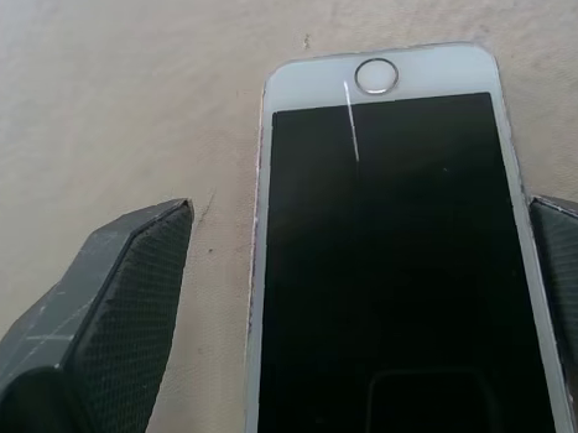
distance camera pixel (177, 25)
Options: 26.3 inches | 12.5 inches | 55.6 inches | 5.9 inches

5.9 inches

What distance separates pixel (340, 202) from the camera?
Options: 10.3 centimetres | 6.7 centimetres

10.3 centimetres

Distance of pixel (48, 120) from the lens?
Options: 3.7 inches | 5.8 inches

5.8 inches

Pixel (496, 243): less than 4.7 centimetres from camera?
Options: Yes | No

No

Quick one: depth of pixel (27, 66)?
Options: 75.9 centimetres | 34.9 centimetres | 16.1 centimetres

16.1 centimetres

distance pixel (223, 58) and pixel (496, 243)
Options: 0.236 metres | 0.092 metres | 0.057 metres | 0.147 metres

0.092 metres

